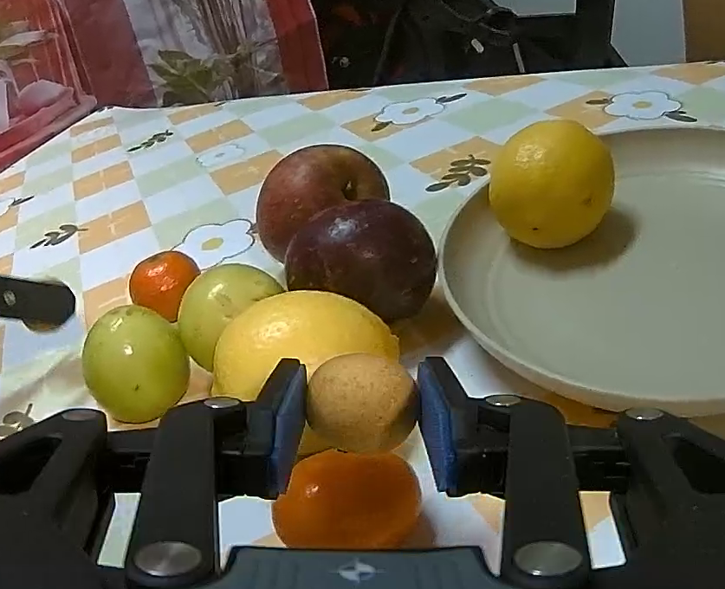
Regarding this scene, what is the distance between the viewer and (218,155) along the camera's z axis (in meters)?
0.50

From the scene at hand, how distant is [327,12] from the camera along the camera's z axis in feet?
4.35

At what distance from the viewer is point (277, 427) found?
106 millimetres

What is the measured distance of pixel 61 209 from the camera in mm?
484

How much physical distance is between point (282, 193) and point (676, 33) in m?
1.12

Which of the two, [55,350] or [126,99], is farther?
[126,99]

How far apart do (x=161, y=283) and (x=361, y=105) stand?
289 mm

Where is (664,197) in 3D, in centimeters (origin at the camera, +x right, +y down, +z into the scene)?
(14.8, -4.4, 28.9)

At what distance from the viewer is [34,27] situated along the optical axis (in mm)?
904

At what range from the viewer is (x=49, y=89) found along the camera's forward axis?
3.155 feet

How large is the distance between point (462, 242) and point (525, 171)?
0.04 meters

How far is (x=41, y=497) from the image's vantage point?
0.223ft

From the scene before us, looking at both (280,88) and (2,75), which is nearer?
(2,75)

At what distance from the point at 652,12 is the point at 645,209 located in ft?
3.44

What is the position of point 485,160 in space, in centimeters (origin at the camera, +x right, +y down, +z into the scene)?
(7.6, -8.1, 38.7)

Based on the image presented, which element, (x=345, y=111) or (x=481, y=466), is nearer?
(x=481, y=466)

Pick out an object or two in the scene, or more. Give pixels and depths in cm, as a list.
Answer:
- yellow round lemon (550, 183): 25.5 cm
- dark purple-red apple (362, 256): 23.8 cm
- small orange mandarin (346, 499): 17.0 cm
- red apple (320, 187): 28.9 cm
- large yellow lemon (301, 337): 20.2 cm

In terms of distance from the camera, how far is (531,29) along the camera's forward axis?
3.367ft
